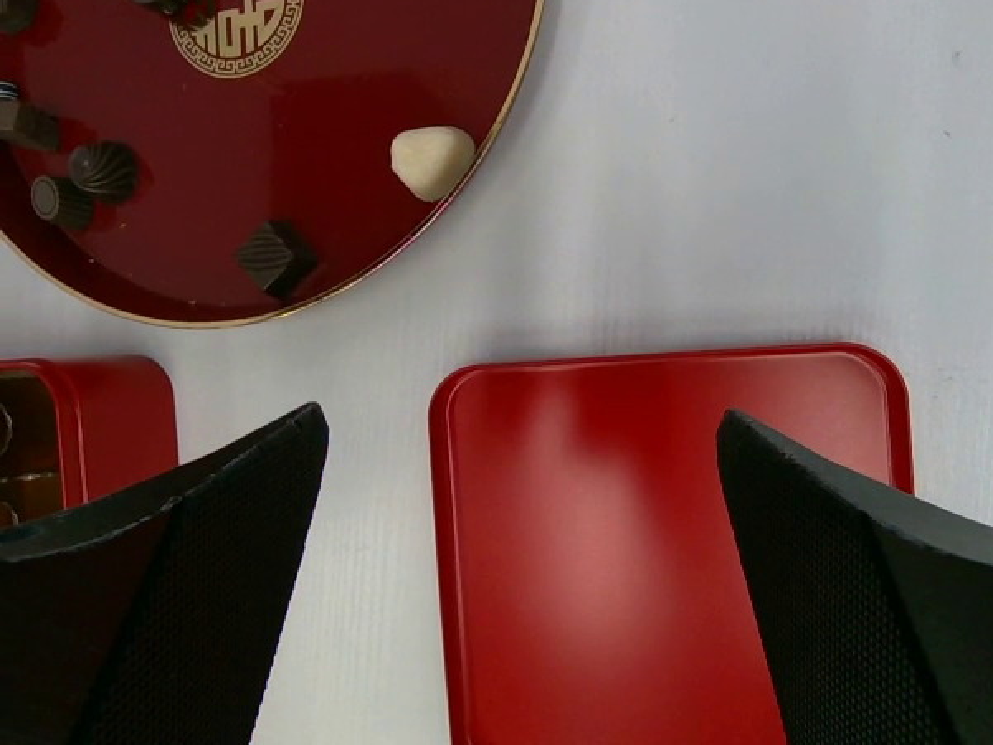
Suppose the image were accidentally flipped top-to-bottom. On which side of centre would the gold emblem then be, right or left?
left
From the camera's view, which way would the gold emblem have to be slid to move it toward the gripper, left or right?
right
